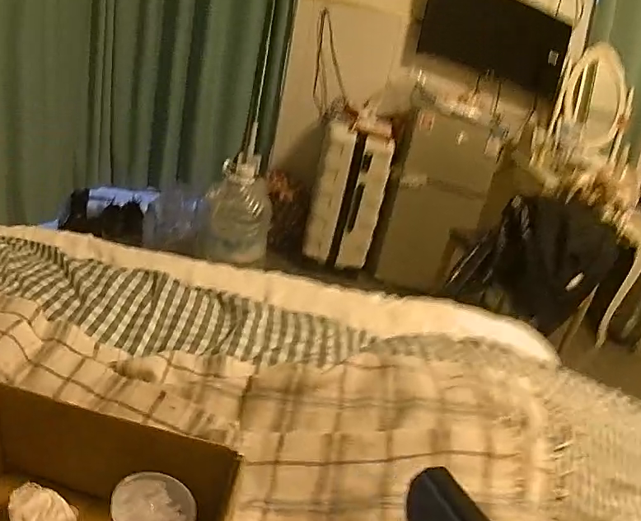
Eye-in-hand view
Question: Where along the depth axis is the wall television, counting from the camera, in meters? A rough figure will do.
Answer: Somewhere near 2.1 m.

